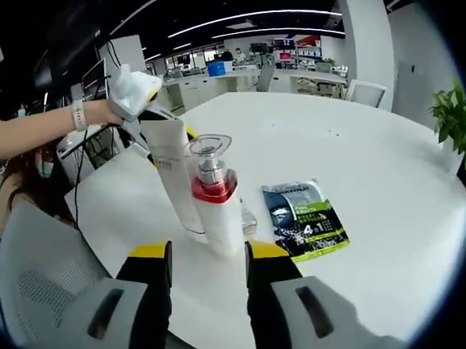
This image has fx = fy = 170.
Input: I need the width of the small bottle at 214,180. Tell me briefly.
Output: To grasp the small bottle at 214,180, the gripper must open about 4.0 cm.
